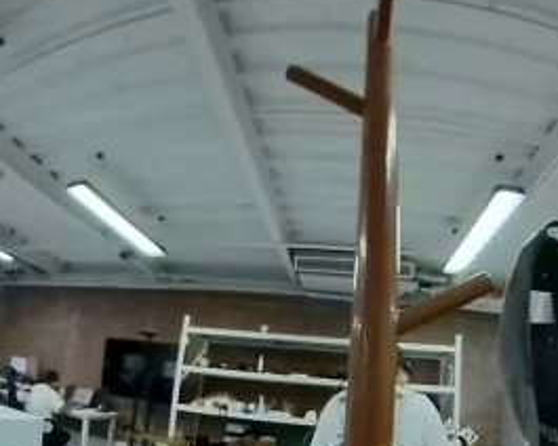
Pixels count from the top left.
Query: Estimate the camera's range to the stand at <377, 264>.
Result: It's 0.7 feet away.
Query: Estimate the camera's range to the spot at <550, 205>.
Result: It's 6.8 feet away.
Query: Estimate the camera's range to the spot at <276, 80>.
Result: It's 6.1 feet away.
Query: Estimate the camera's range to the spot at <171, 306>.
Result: It's 13.3 feet away.
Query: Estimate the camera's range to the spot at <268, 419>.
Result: It's 8.5 feet away.
